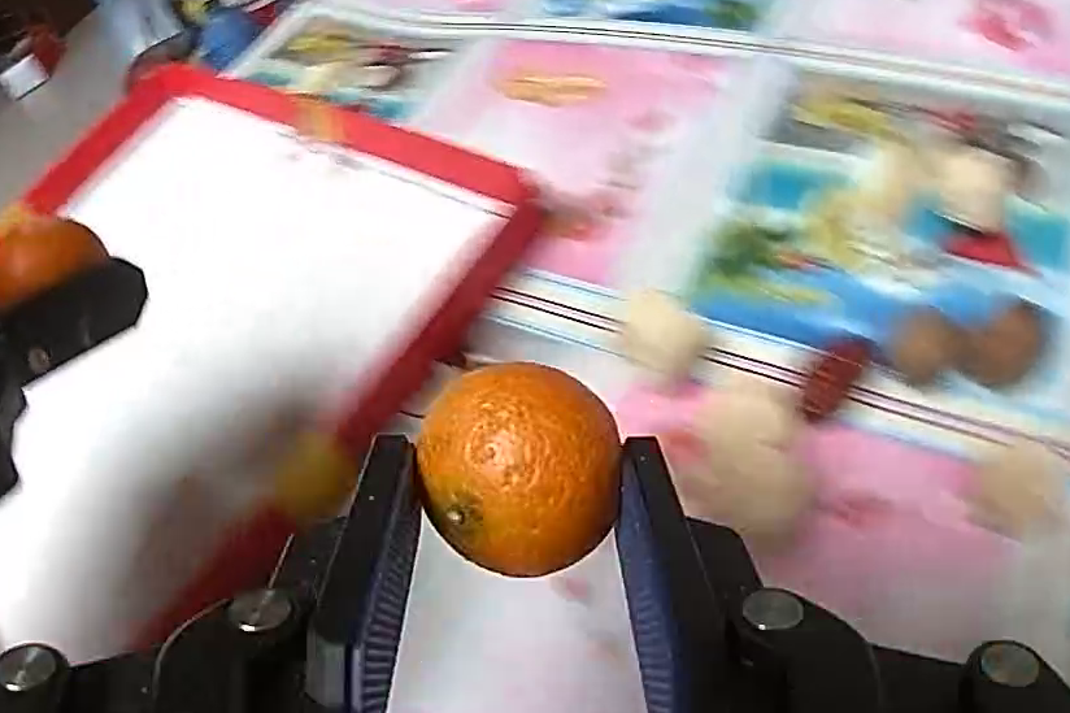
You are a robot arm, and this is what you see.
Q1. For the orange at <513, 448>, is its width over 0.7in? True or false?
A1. True.

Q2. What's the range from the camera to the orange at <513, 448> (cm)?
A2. 10.8

